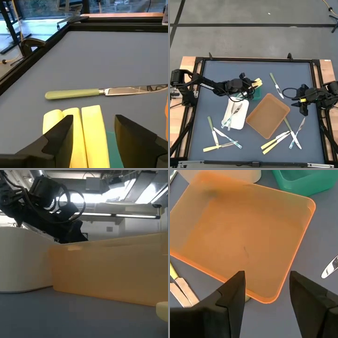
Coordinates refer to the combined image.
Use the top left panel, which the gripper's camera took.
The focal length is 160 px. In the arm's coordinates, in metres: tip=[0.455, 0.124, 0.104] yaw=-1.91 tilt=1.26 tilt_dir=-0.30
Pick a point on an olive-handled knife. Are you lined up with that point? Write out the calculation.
Olive-handled knife: pixel (77, 94)
Spot straight below the gripper: (97, 150)
Offset right in the picture ≈ -0.026 m
Offset up in the picture ≈ 0.146 m
Picture right, in the arm's axes = (cos(yaw), sin(yaw)) = (cos(-1.91), sin(-1.91)) = (-0.333, -0.943)
Picture up, in the arm's axes = (-sin(yaw), cos(yaw)) = (0.943, -0.333)
Move = offset right * picture right + offset up * picture up = -0.026 * (-0.333, -0.943) + 0.146 * (0.943, -0.333) = (0.146, -0.024) m
Target = tip + move = (0.455, 0.124) + (0.146, -0.024) = (0.601, 0.100) m
Distance to move = sqrt(0.146^2 + (-0.024)^2) = 0.148 m
Lined up (within 0.02 m)? 0.148 >= 0.02, so no
